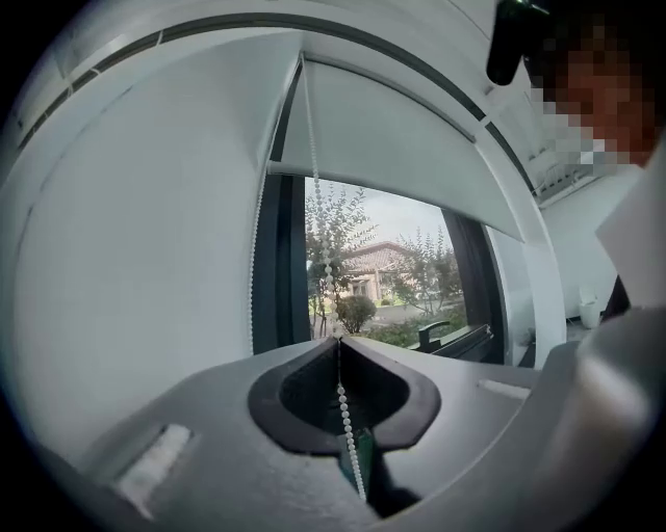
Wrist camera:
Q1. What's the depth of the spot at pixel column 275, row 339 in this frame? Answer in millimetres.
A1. 200 millimetres

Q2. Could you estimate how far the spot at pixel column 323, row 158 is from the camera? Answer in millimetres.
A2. 255 millimetres

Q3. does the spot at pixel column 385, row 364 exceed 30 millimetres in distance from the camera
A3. yes

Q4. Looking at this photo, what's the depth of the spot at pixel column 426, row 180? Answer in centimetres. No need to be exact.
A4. 33 centimetres

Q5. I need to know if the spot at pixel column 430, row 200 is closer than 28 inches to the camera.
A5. yes

